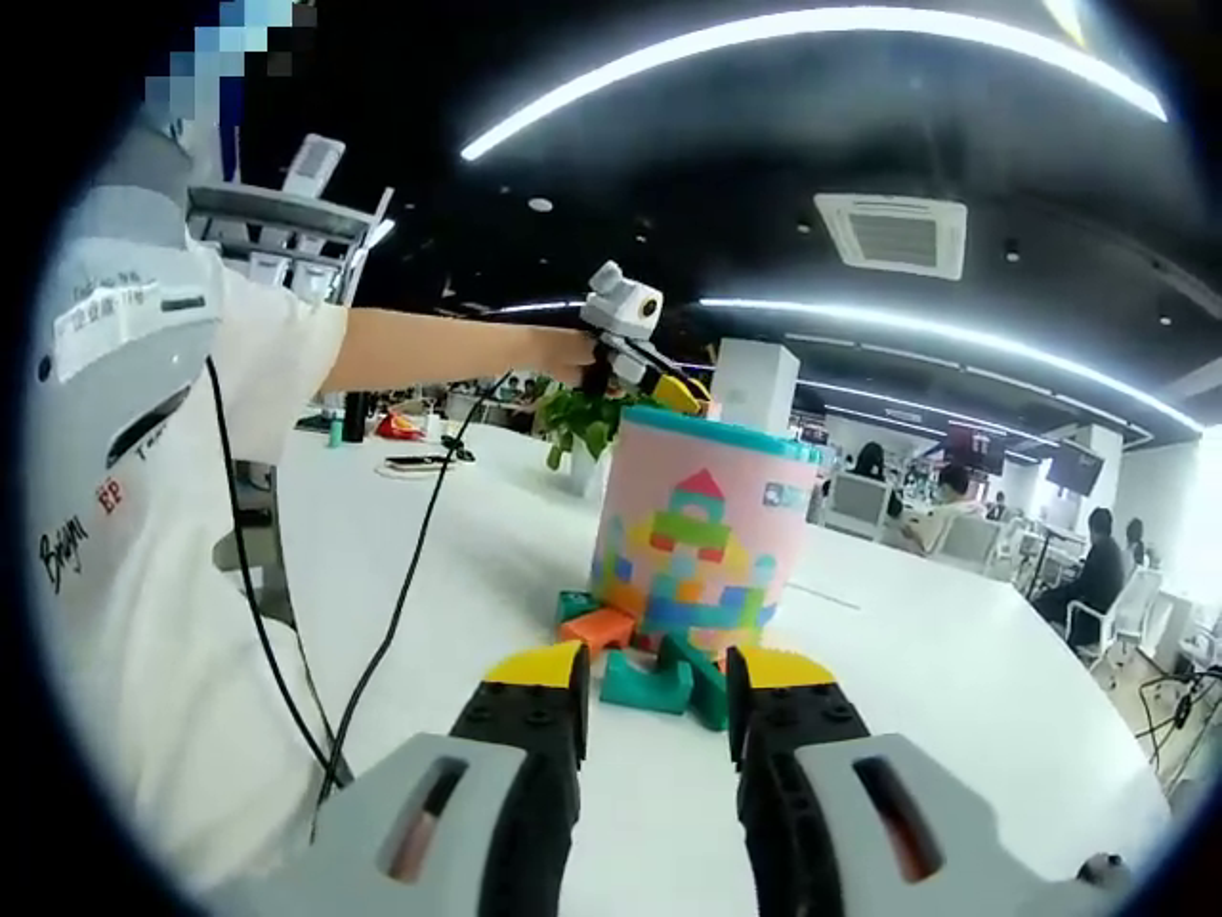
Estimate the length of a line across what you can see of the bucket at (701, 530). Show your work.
Real size: about 17.9 cm
Edge pixels: (602, 518), (797, 557)
Apparent size = sqrt((797 - 602)^2 + (557 - 518)^2) = 199 px
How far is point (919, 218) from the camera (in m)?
1.569
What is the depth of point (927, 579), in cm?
68.7
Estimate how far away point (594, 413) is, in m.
0.781
